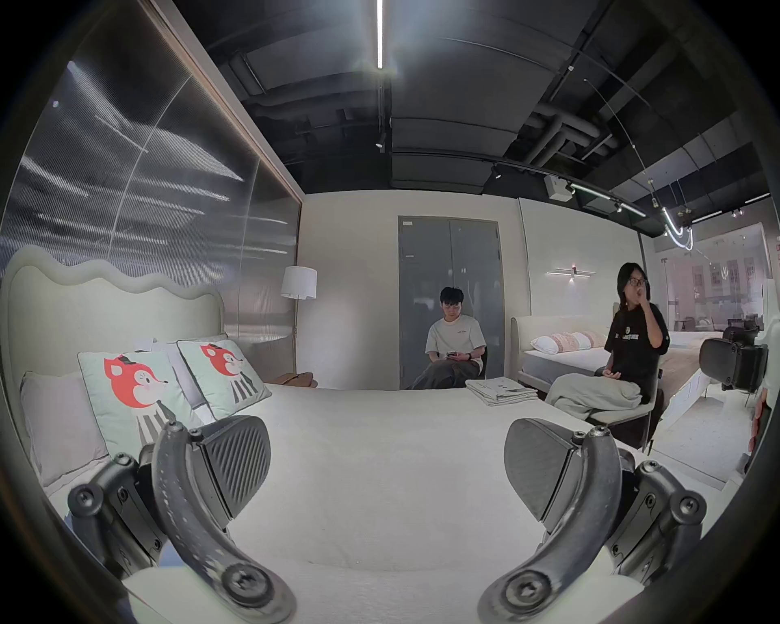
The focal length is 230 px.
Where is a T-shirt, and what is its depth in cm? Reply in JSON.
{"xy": [461, 334], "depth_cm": 188.6}
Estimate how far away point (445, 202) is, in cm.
296.7
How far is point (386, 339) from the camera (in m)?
2.878
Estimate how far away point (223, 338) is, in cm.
122.6
